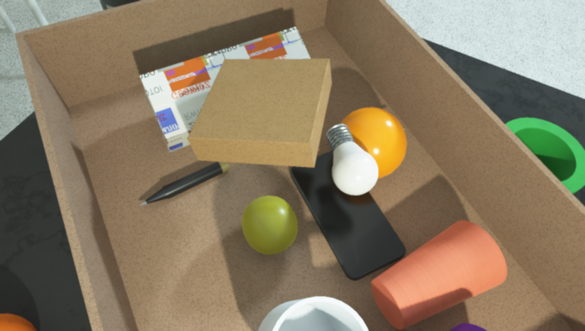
<question>Camera-to-marker at column 189, row 182 range? Use a full sentence.</question>
<answer>The depth of the marker at column 189, row 182 is 0.468 m.</answer>
<question>Say whether the phone at column 348, row 221 sits closer to the lens than the cup at column 439, row 275 does. True or false?</question>
<answer>False</answer>
<question>Give the depth of the bulb at column 350, row 163 relative to the camera. Use a full sentence.</question>
<answer>The z-distance from the camera to the bulb at column 350, row 163 is 0.394 m.</answer>
<question>Estimate the distance between the camera and pixel column 497, row 43. Use a full sentence.</question>
<answer>Pixel column 497, row 43 lies at roughly 1.837 m from the camera.</answer>
<question>Out of pixel column 97, row 298 and pixel column 334, row 291, which one is the farther away? Use a full sentence.</question>
<answer>Depth comparison of pixel column 97, row 298 and pixel column 334, row 291: the farther is pixel column 334, row 291.</answer>
